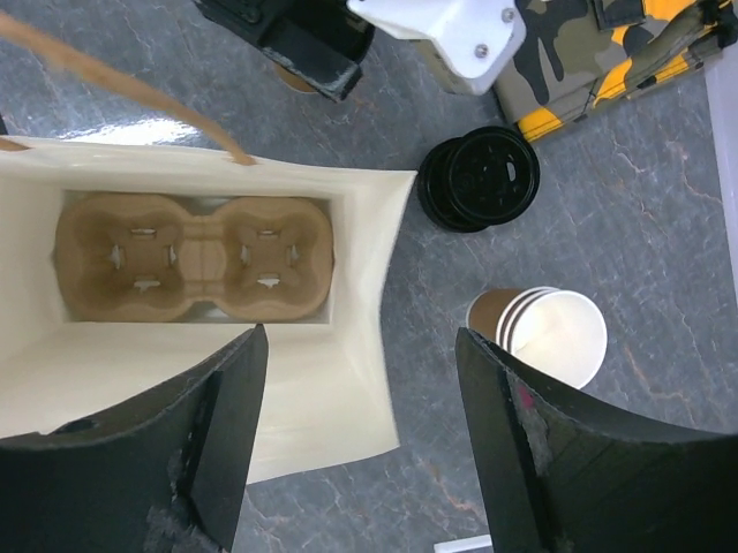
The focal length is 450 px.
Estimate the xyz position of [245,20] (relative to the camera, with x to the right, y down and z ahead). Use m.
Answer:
(-0.062, -0.132, 0.229)

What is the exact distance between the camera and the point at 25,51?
1.212 ft

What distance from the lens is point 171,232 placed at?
1.247ft

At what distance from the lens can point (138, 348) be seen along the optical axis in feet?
1.080

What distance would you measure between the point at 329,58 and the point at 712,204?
52.2 centimetres

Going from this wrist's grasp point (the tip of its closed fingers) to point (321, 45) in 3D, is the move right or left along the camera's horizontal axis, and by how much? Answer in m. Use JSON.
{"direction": "left", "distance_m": 0.022}

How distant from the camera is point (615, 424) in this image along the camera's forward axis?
0.244 feet

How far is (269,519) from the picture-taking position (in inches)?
17.75

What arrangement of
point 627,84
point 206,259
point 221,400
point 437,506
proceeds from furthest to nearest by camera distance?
point 437,506, point 627,84, point 206,259, point 221,400

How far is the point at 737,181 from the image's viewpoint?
523 mm

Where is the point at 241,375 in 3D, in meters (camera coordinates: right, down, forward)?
(-0.034, 0.026, 0.121)

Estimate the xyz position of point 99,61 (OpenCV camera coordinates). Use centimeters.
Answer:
(-22.8, -18.4, 38.1)

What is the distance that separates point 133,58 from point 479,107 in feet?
1.063

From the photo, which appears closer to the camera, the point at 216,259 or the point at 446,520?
the point at 216,259

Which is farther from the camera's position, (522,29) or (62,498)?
(522,29)

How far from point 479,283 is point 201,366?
396mm

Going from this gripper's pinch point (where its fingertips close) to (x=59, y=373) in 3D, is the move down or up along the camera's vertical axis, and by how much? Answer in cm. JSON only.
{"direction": "down", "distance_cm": 4.1}

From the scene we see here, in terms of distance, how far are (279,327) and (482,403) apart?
0.929 feet

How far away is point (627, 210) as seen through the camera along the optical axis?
1.655 feet

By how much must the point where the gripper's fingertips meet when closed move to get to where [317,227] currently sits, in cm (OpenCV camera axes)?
(-4.1, -6.4, 24.3)

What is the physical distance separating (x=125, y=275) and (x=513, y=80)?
0.402 m

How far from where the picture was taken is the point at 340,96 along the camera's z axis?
0.754ft

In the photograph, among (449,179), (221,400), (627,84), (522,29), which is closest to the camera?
(221,400)

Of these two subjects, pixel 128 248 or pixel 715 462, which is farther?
pixel 128 248

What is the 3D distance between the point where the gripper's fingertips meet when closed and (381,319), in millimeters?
309

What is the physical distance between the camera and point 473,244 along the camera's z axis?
18.46 inches

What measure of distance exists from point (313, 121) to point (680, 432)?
404mm
